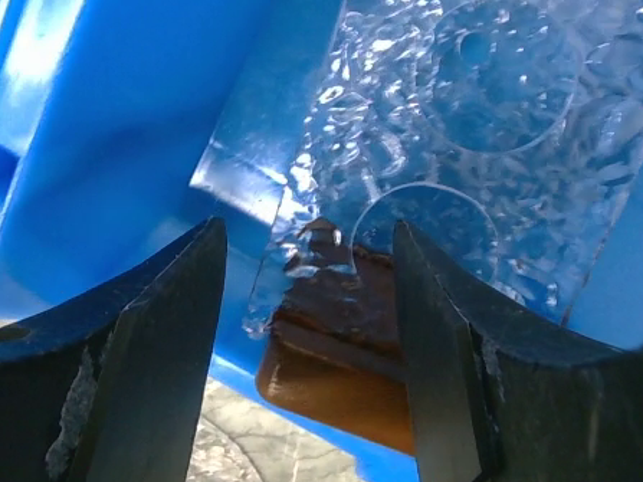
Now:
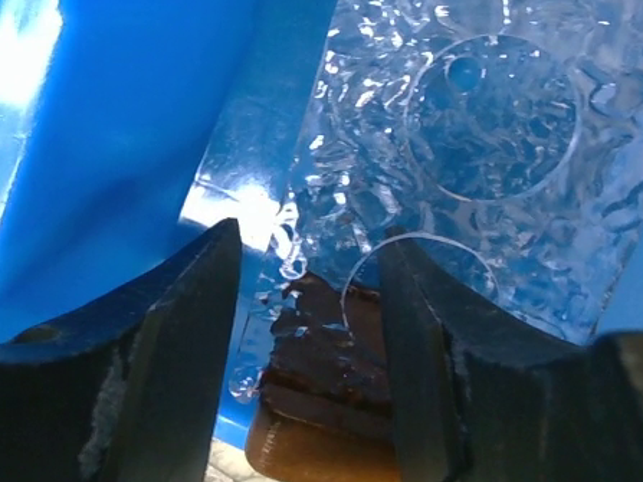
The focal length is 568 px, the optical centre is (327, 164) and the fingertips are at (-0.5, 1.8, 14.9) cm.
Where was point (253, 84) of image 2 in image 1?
[267, 57]
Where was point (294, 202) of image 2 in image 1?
[308, 152]
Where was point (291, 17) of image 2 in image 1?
out of view
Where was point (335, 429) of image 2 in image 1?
[341, 363]
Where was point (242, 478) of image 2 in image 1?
[237, 435]
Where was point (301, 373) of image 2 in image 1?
[310, 313]
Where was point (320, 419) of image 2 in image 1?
[326, 353]
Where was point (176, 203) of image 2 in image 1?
[190, 162]
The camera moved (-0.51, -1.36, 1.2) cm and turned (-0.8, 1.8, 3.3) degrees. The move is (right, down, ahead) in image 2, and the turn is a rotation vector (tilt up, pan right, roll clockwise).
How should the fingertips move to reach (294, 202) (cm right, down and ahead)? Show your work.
Match in image 1: (308, 152)
Lens distortion: small
Without the rotation = (308, 152) rotated by (0.8, -1.8, -3.3) degrees = (289, 146)
Parallax in y = 146 − 202 = -56 px
Pixels from centre = 146 − 164 = -18 px
Depth = (focal length × move down − pixels from centre × move ahead) ÷ parallax = (568 × (-1.36) − (-18) × 1.2) ÷ (-56) = (-772.48 − (-21.6)) ÷ (-56) = -750.88 ÷ (-56) = 13.4 cm
Right of the camera = (x − centre x) × depth ÷ focal length = (294 − 327) × 13.4 ÷ 568 = -0.8 cm
Down from the camera = (y − centre y) × depth ÷ focal length = (202 − 164) × 13.4 ÷ 568 = 0.9 cm
From the fingertips = (right, down, depth) − fingertips = (-0.8, 0.9, 13.4) − (-0.5, 1.8, 14.9) = (-0.3, -0.9, -1.5) cm
Would closing now pinch that exact spot? maybe
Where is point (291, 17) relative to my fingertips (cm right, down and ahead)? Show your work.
Match in image 1: out of view, so can't triangulate
Depth by eye ≈ 18.0 cm
Right of the camera = (x − centre x) × depth ÷ focal length = (291 − 327) × 18.0 ÷ 568 = -1.1 cm
Down from the camera = (y − centre y) × depth ÷ focal length = (17 − 164) × 18.0 ÷ 568 = -4.7 cm
From the fingertips = (right, down, depth) − fingertips = (-1.1, -4.7, 18.0) − (-0.5, 1.8, 14.9) = (-0.6, -6.5, 3.1) cm
Would closing now pinch that exact spot? no
